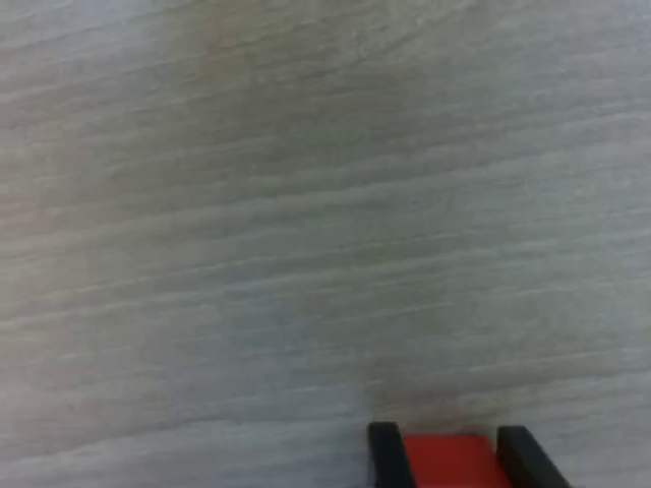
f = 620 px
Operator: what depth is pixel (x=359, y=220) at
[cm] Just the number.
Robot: 16.0
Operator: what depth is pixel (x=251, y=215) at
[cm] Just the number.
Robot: 16.2
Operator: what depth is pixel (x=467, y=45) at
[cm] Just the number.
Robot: 14.9
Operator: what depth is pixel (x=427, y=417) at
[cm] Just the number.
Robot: 17.0
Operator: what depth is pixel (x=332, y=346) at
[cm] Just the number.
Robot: 16.7
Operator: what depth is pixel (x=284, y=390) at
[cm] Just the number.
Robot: 17.1
